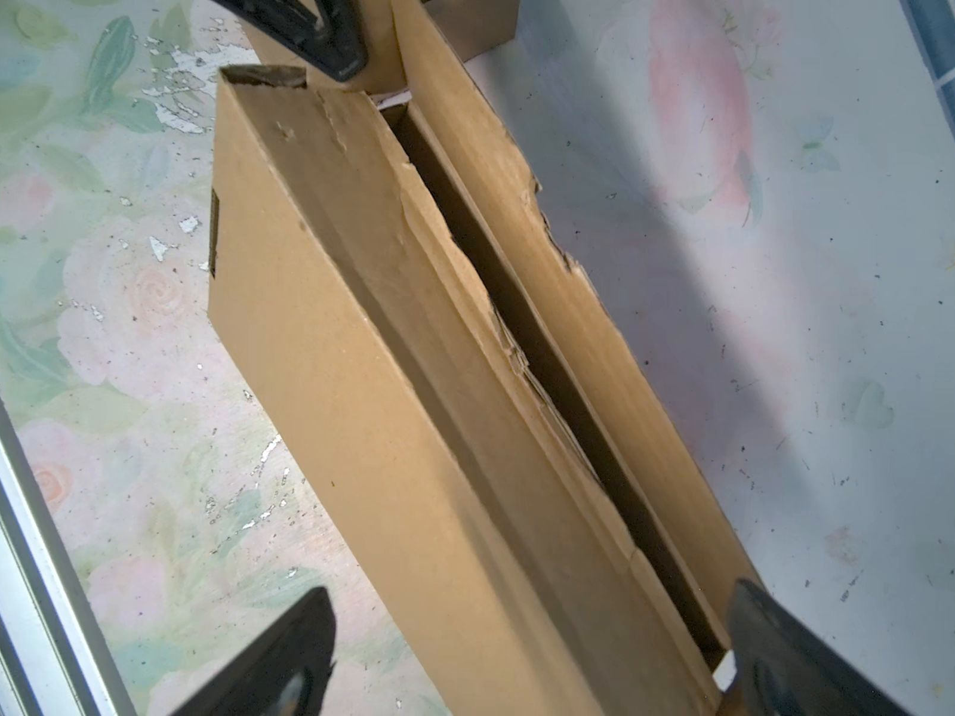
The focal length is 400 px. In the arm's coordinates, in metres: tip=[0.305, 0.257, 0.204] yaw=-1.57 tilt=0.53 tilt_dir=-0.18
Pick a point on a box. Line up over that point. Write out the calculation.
Box: at (452, 391)
Where the gripper would land: (509, 552)
Gap right in the image ≈ -0.018 m
Gap up in the image ≈ 0.047 m
Image right, in the arm's axes = (cos(yaw), sin(yaw)) = (cos(-1.57), sin(-1.57)) = (0.001, -1.000)
Image up, in the arm's axes = (-sin(yaw), cos(yaw)) = (1.000, 0.001)
Move = gap right × image right + gap up × image up = -0.018 × (0.001, -1.000) + 0.047 × (1.000, 0.001) = (0.047, 0.018) m
New position = tip + move = (0.305, 0.257) + (0.047, 0.018) = (0.352, 0.275) m
Distance to move = √(0.047² + 0.018²) = 0.050 m
Lined up before moving (within 0.02 m)? 0.050 ≥ 0.02, so no
